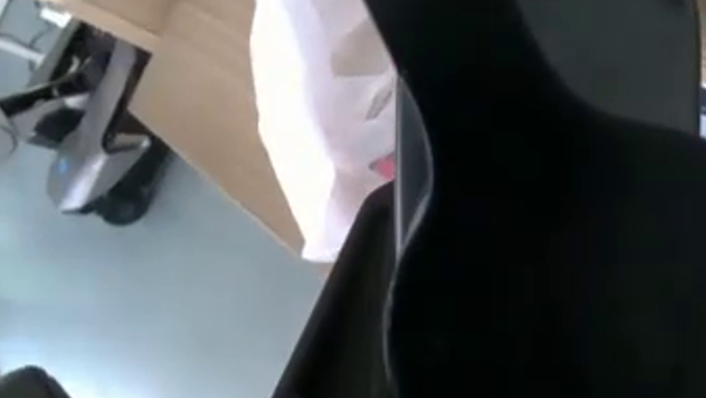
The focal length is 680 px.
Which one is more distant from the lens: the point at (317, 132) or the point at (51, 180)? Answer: the point at (51, 180)
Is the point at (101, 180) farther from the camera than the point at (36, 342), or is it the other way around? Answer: the point at (36, 342)
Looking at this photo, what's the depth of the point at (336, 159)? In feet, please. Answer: 1.5 ft
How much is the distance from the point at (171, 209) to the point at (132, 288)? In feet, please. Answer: 0.9 ft
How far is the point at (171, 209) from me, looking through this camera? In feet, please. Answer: 6.8 ft
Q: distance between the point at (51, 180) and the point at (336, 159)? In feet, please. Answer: 5.6 ft
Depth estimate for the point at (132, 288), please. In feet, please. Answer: 6.9 ft
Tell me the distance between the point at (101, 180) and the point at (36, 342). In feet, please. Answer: 2.6 ft
